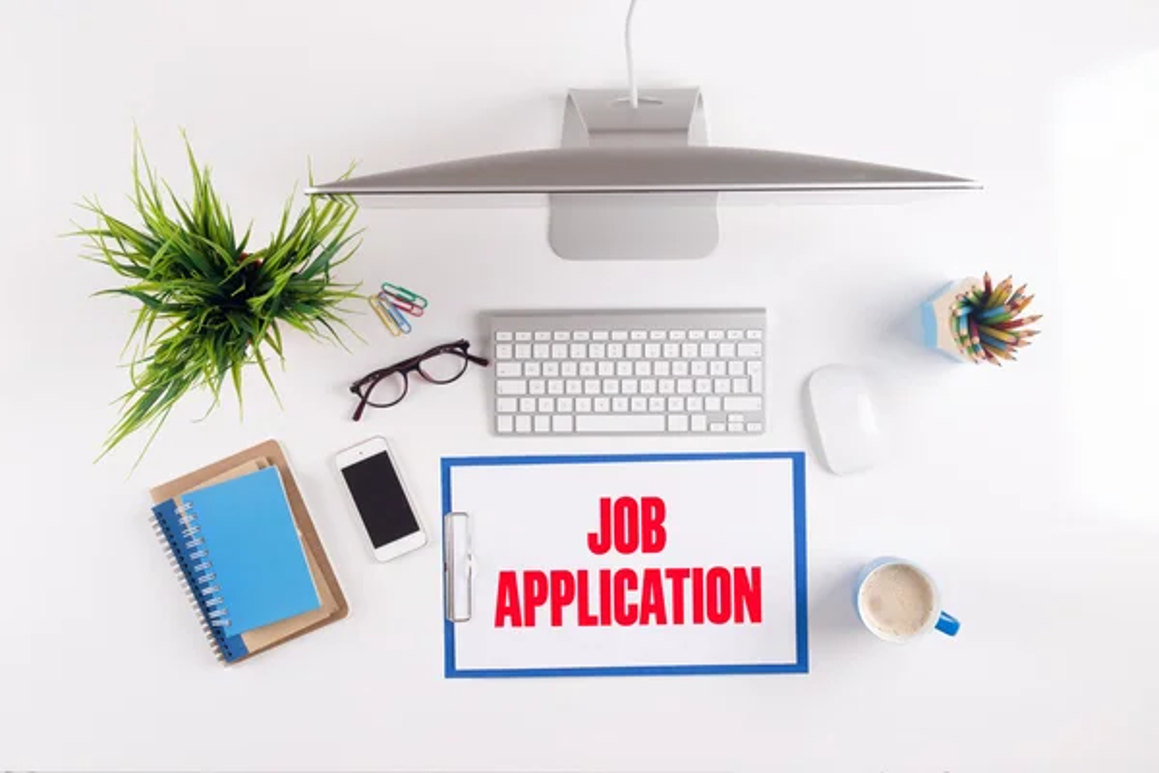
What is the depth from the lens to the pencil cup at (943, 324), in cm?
95.3
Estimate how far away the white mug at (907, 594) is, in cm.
95.3
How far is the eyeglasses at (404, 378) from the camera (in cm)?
100.1
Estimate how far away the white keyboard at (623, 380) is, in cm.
99.3
